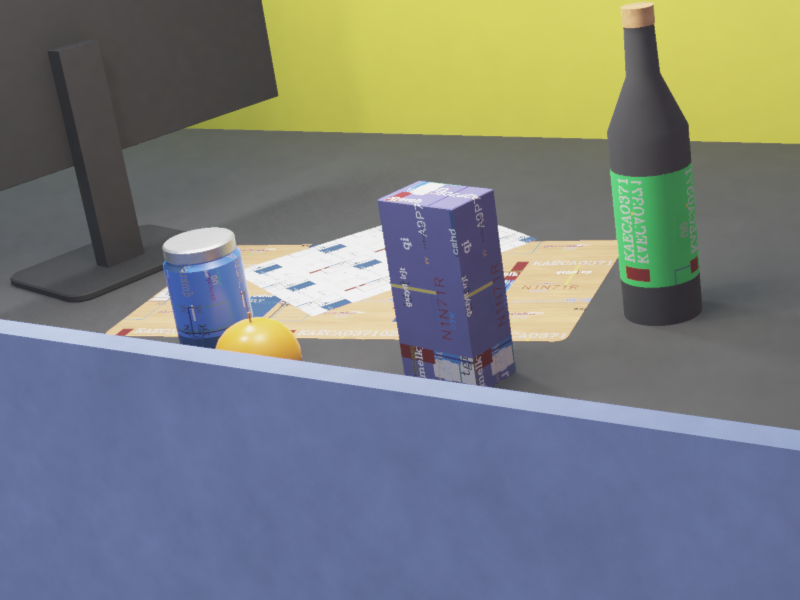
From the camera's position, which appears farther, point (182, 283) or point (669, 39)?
point (669, 39)

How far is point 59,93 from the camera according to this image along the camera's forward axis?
170.5 centimetres

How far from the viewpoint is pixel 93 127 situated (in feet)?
5.651

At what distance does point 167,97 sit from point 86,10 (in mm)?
158

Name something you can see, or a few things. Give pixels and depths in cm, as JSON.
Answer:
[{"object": "box", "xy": [448, 283], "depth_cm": 126.5}, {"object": "jar", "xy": [205, 285], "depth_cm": 136.7}]

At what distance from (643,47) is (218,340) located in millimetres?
475

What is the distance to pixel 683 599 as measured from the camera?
771 millimetres

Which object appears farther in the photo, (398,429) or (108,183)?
(108,183)

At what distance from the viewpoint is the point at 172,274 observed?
137.3 cm

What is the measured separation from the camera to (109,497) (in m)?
1.023

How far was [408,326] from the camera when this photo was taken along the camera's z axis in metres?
1.321

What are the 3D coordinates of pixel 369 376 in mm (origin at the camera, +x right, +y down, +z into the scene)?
(-18, 45, 856)

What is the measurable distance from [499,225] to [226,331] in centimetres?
50.2

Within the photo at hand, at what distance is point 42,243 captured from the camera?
1.946 metres

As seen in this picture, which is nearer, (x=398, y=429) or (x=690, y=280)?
(x=398, y=429)

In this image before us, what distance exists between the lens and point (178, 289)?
137.6 centimetres

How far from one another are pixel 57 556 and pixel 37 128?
2.457ft

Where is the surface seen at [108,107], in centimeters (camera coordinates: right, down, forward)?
(-35.1, -23.2, 173.3)
